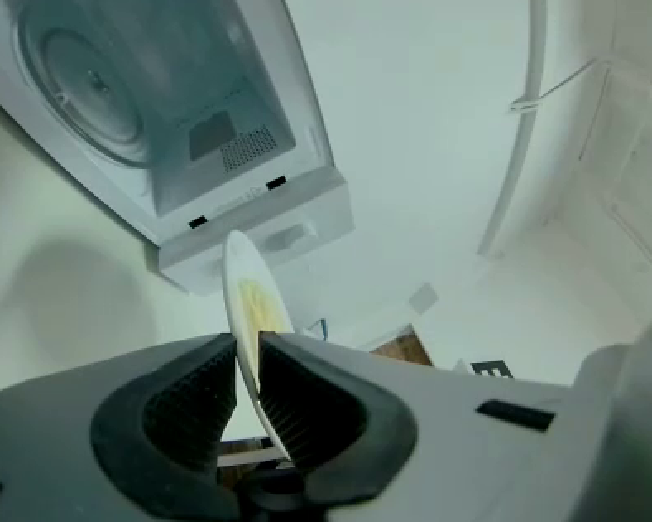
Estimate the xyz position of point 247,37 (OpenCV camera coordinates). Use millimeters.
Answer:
(-49, -169, 137)

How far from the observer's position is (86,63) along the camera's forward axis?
14.6 cm

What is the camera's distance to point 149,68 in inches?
10.42

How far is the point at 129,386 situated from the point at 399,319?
217.2 centimetres

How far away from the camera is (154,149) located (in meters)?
0.270

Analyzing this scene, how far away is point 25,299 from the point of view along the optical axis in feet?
0.332

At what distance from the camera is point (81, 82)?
139mm

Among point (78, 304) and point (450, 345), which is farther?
point (450, 345)

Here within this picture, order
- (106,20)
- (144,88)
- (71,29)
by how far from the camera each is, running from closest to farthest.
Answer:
(71,29) → (106,20) → (144,88)

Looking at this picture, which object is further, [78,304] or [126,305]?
[126,305]

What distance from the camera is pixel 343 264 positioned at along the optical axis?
49.83 inches

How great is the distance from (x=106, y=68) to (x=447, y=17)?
0.868 meters

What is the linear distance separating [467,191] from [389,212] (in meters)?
0.500

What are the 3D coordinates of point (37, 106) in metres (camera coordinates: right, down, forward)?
(-0.229, -0.120, 0.089)

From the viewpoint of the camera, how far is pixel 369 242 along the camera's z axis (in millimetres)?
1213

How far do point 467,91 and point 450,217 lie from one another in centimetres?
71.8

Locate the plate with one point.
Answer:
[247,295]

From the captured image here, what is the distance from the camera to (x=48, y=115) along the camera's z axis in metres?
0.101
